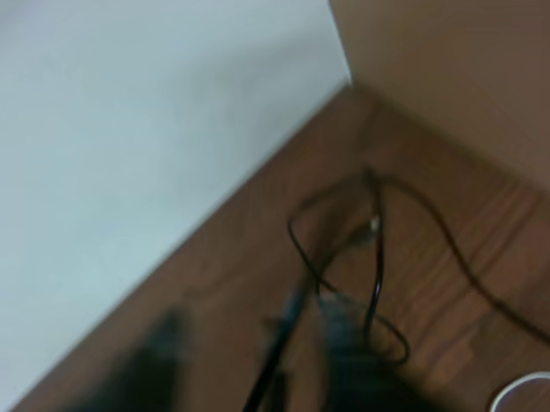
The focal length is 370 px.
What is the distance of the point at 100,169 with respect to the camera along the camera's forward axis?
39.4 cm

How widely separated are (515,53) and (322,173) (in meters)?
0.26

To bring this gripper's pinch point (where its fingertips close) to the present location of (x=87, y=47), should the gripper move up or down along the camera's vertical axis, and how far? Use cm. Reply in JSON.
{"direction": "up", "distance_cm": 17.8}

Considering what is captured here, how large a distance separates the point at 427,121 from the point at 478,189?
0.11 m

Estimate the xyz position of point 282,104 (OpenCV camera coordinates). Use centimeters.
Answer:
(0.9, -14.0, 51.4)

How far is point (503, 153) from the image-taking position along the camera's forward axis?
44.2 cm

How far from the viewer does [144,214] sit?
47.1 cm

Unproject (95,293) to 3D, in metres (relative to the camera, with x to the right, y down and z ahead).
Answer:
(-0.247, 0.121, 0.492)

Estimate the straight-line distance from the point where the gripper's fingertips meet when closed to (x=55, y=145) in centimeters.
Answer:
34.2

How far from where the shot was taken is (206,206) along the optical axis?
0.54 metres

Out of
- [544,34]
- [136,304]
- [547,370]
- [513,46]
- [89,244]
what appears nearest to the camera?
[544,34]

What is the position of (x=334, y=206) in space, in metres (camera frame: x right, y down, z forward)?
(0.078, 0.001, 0.506)

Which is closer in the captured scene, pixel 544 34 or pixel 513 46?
pixel 544 34

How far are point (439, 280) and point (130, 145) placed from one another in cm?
37.5

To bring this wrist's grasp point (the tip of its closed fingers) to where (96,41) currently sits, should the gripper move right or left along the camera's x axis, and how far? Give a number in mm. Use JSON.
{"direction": "left", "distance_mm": 153}

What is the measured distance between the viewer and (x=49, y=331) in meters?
0.48

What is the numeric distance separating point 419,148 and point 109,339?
1.702ft

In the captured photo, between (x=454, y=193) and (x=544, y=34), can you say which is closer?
(x=544, y=34)

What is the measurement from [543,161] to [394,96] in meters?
0.19

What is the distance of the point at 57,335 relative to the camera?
1.609ft

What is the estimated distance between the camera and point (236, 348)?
47.2 cm

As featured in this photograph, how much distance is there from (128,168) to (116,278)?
0.18 m

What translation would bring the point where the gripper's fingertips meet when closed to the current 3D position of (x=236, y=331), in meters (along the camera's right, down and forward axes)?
(-0.042, 0.129, 0.386)

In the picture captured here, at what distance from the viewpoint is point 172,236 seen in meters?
0.53

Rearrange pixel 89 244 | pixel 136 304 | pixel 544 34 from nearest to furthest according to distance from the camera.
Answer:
pixel 544 34 < pixel 89 244 < pixel 136 304

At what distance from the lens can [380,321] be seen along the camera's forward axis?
430 mm

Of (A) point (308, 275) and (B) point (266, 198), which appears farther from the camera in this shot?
(B) point (266, 198)
